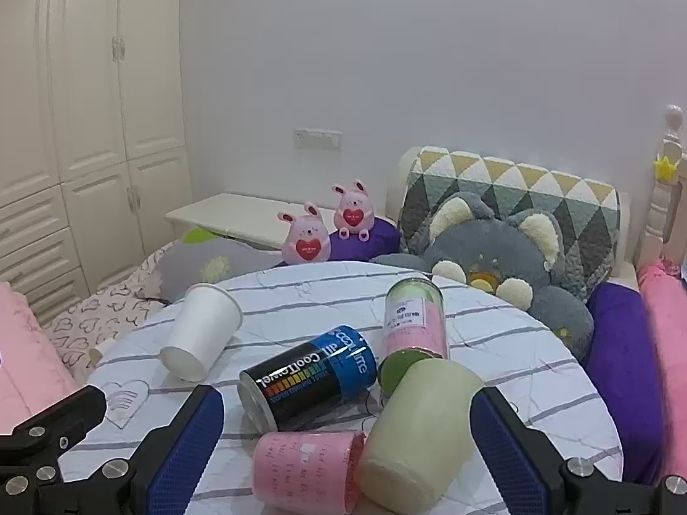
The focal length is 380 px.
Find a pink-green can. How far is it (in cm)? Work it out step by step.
Pixel: (414, 333)
Opposite edges: (383, 334), (446, 340)
Apparent size = √((446 − 383)² + (340 − 334)²) = 63 px
Physical size ≈ 5.7 cm
Distance from the camera = focal length × physical size / apparent size = 380 × 5.7 / 63 = 34.4 cm
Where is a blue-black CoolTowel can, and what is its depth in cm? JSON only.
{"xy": [284, 392], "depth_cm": 28.2}
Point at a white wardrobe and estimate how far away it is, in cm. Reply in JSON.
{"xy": [76, 133], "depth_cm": 133.0}
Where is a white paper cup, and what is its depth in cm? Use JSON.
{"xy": [209, 316], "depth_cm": 36.7}
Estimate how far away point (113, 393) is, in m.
0.33
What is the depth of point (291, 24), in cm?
126.1
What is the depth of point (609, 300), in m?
0.76
